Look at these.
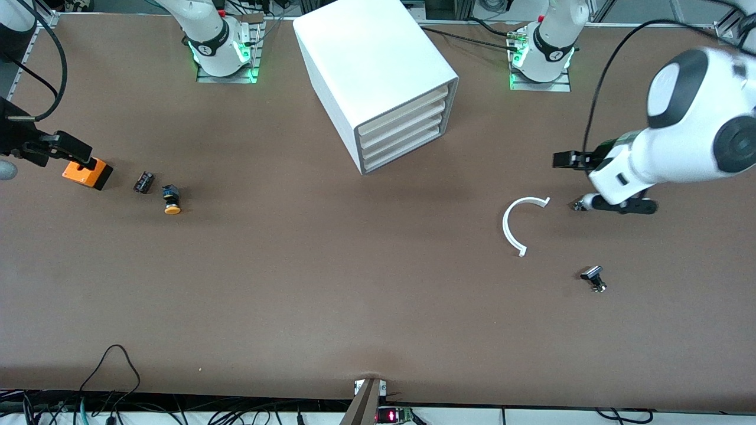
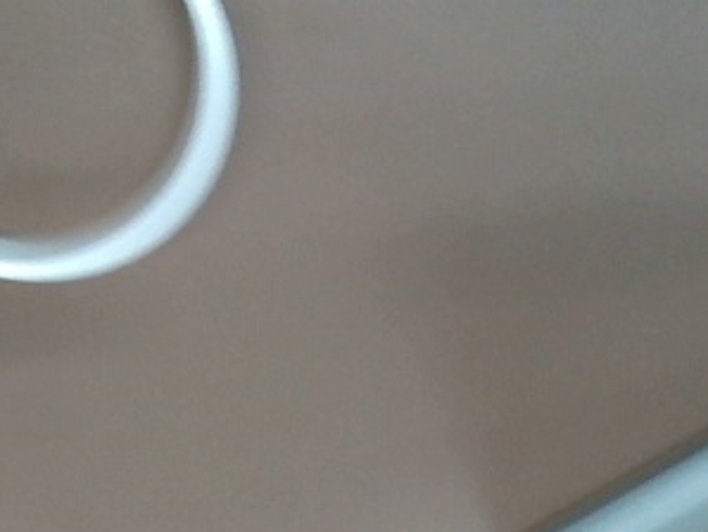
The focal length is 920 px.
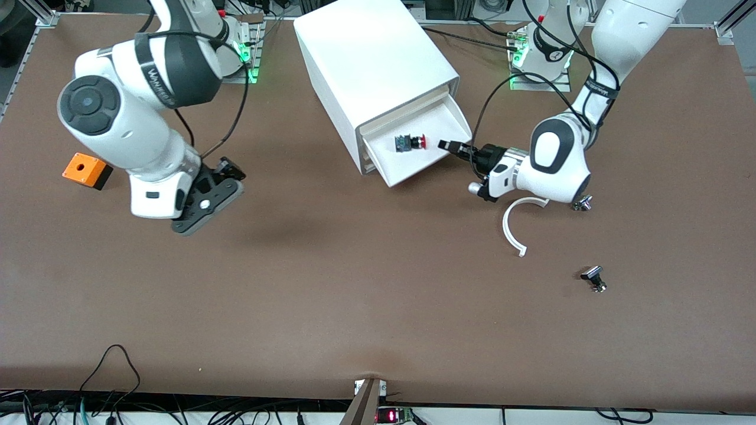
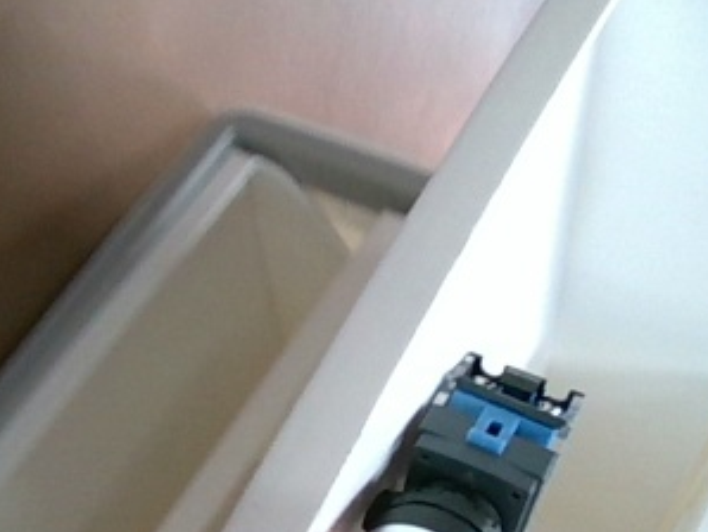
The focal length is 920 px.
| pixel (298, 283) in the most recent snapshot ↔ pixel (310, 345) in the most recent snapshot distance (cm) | 7.3 |
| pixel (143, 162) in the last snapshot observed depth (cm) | 32.8 |
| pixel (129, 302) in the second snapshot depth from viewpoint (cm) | 41.9 |
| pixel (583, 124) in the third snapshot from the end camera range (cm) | 44.9 |
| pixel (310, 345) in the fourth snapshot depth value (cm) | 29.2 |
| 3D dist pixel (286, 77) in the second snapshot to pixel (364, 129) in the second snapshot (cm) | 4.3 |
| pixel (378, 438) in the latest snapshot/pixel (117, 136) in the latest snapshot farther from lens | pixel (117, 136) in the latest snapshot |
